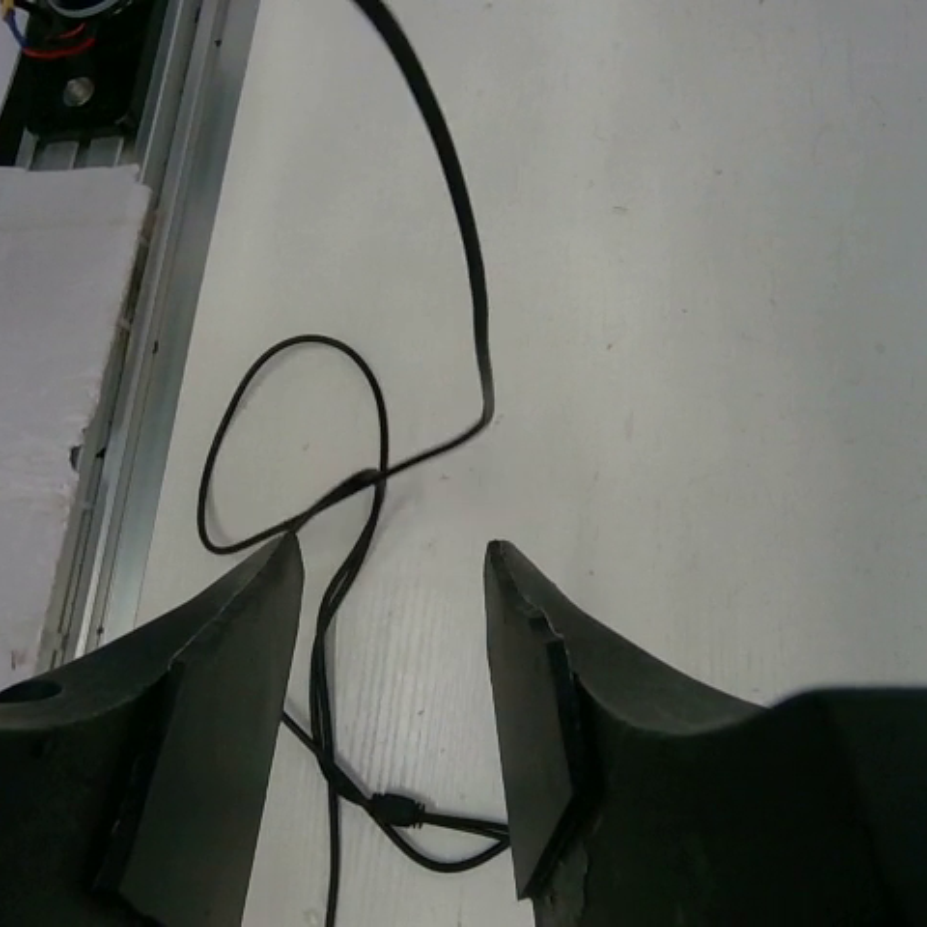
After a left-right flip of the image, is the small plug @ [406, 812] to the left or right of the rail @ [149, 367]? Left
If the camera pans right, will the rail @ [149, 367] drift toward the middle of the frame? No
